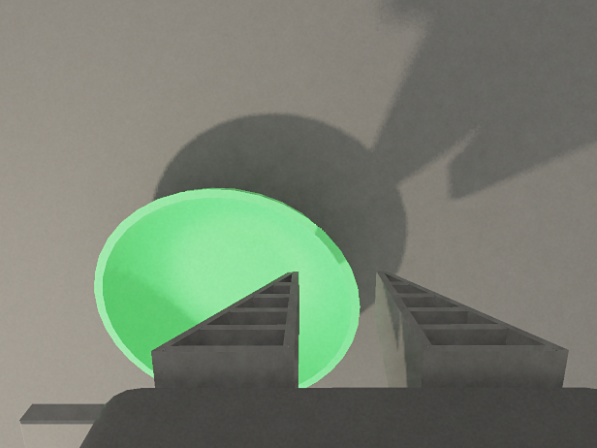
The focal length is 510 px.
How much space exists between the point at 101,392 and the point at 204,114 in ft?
0.516

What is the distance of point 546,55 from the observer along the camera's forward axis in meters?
0.170

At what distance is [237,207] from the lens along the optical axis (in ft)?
0.636

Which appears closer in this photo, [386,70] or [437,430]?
[437,430]

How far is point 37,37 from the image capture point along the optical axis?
17.5 cm

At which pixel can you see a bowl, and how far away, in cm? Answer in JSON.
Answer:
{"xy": [218, 268], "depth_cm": 21.3}

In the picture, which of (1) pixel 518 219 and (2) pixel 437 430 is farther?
(1) pixel 518 219

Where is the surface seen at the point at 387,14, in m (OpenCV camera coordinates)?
(0.029, -0.068, 0.166)

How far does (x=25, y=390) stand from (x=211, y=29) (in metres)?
0.205

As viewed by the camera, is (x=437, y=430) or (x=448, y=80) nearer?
(x=437, y=430)

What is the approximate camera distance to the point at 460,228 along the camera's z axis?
20.3cm

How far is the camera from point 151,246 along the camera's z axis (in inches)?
7.98

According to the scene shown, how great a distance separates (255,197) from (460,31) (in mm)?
86

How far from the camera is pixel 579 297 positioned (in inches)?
8.50

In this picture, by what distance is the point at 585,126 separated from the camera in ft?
0.593

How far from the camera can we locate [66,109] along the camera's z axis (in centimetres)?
18.7

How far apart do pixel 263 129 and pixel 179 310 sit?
88mm

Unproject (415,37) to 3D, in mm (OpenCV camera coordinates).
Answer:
(38, -61, 169)
